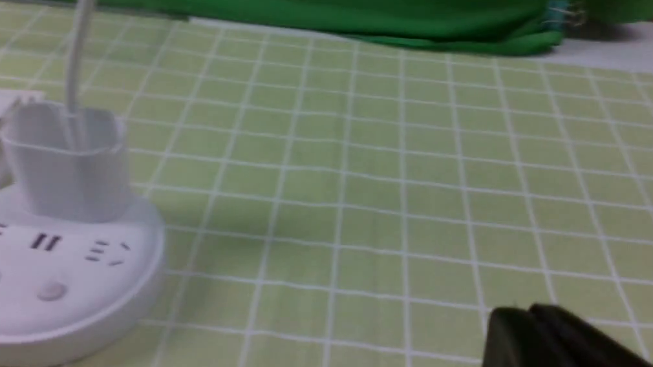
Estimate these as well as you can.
Tell which is farther away: the spot at [145, 254] or the spot at [438, 79]. Return JSON.
Answer: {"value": "spot at [438, 79]"}
How far from the spot at [438, 79] is the spot at [505, 285] (cm)? Return JSON.
Answer: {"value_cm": 26.1}
Does the spot at [527, 8] appear closer to the camera than the spot at [142, 244] in this picture? Return JSON.
Answer: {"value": false}
As seen in the photo, which lies farther from the camera: the spot at [505, 285] or the spot at [4, 16]? Return JSON.
Answer: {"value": "spot at [4, 16]"}
